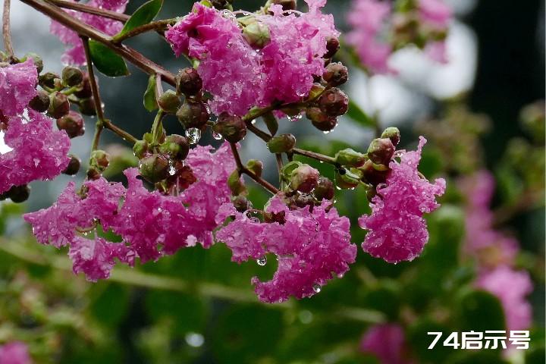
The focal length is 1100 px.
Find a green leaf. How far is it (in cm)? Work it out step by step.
Location: (107, 60)
Endpoints: (89, 43), (127, 75)
Size in the image = sqrt((127 - 89)^2 + (75 - 43)^2) = 50 px
Actual size ≈ 1.3 cm
Distance = focal length * actual size / size in the image = 1100 * 1.3 / 50 = 28.6 cm
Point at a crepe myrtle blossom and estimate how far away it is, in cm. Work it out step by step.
Location: (136, 215)
Endpoints: (41, 243), (227, 189)
Size in the image = sqrt((227 - 41)^2 + (243 - 189)^2) = 194 px
Actual size ≈ 4.7 cm
Distance = focal length * actual size / size in the image = 1100 * 4.7 / 194 = 26.6 cm
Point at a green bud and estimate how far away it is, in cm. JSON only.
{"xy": [350, 158], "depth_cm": 26.5}
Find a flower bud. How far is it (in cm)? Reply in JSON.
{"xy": [230, 127], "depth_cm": 25.4}
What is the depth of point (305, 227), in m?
0.255
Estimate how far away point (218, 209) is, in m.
0.268
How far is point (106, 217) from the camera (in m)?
0.266
